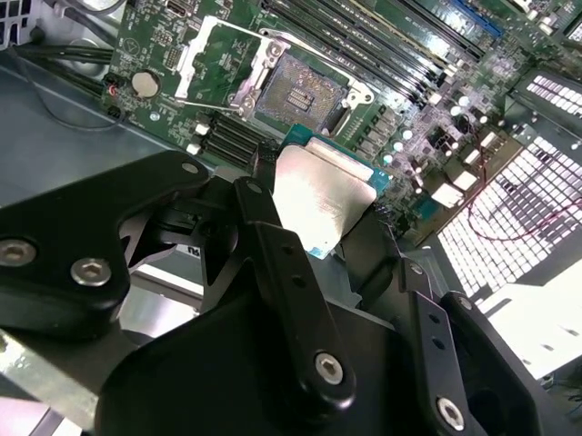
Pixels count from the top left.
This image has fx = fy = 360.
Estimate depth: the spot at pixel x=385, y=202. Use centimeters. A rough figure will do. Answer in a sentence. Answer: Looking through the camera, the spot at pixel x=385, y=202 is about 35 cm away.
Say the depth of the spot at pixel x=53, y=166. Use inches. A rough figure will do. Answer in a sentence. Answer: In this image, the depth of the spot at pixel x=53, y=166 is roughly 9 in.
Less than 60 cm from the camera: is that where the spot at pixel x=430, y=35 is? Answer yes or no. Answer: Yes
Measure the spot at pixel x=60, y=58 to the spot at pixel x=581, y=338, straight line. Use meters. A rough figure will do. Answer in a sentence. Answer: The straight-line distance between the spot at pixel x=60, y=58 and the spot at pixel x=581, y=338 is 0.69 m.
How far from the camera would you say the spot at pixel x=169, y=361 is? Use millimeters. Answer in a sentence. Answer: Looking through the camera, the spot at pixel x=169, y=361 is about 58 mm away.
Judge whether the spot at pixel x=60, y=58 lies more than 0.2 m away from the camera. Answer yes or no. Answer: Yes
